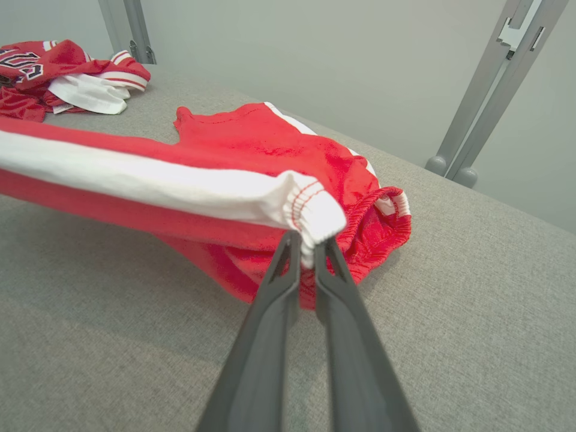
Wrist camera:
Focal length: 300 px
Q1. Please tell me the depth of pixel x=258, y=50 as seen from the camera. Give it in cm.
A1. ~74.8 cm

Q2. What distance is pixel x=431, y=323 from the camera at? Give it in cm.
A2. ~21.6 cm

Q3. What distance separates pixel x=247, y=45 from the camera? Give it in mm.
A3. ~760 mm

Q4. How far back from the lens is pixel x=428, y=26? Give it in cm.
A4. ~50.9 cm

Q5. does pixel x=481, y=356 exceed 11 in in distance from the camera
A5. no

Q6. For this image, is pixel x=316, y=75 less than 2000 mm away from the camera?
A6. yes

